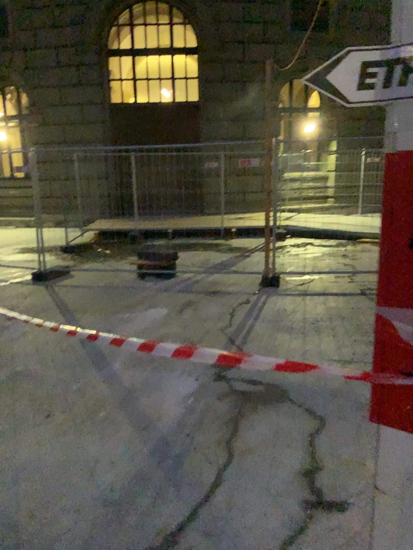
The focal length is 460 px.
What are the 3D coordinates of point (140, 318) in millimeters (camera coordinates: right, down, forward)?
(-705, 526, 4902)

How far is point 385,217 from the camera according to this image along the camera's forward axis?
0.80 m

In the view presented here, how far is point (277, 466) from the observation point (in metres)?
2.40

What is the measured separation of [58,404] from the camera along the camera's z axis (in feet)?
10.3

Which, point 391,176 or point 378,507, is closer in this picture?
point 391,176

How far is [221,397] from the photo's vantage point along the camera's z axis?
10.4 feet

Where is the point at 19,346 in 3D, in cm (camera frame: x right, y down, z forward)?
(-175, 72, 430)

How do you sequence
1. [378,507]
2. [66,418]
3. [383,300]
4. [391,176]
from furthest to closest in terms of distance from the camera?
1. [66,418]
2. [378,507]
3. [383,300]
4. [391,176]

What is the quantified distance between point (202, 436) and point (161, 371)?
1.04m

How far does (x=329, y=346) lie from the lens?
13.6ft

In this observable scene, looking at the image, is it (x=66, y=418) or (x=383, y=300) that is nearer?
(x=383, y=300)

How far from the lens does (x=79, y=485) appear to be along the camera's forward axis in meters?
2.26

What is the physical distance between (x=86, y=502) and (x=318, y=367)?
2.09m

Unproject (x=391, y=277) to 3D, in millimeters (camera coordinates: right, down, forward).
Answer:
(321, 14, 791)

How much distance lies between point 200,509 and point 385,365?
1.60 meters

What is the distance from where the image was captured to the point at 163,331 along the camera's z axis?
458cm

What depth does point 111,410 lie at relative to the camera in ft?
9.92

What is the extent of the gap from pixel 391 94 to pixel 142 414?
264 cm

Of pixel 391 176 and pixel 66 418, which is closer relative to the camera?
pixel 391 176

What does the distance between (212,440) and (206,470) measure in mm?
280

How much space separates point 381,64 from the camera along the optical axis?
0.73 metres

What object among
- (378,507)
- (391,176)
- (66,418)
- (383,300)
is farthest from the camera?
(66,418)

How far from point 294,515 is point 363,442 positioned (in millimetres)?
648
